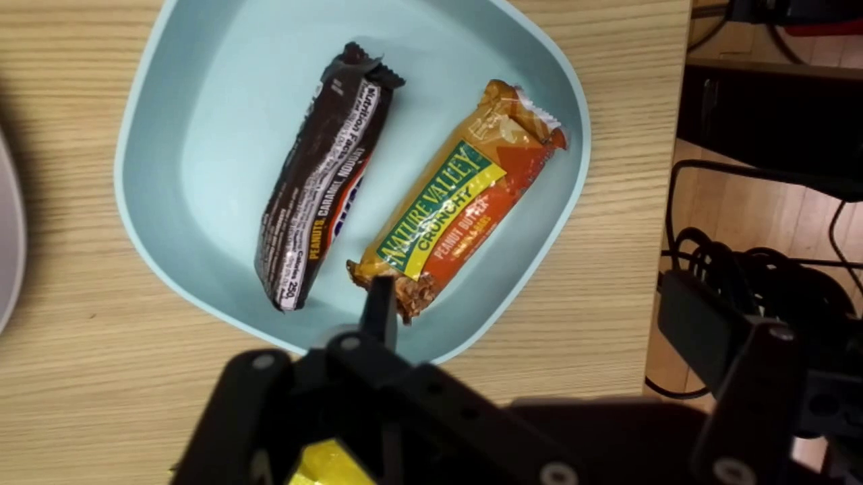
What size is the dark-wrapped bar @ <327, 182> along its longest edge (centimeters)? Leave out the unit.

11.9

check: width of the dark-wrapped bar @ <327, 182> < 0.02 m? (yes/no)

No

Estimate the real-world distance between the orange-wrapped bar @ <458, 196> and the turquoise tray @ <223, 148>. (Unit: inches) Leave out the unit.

4.5

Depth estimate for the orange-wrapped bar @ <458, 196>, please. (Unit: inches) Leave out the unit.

8.6

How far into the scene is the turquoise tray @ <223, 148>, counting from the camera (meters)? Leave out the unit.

0.236

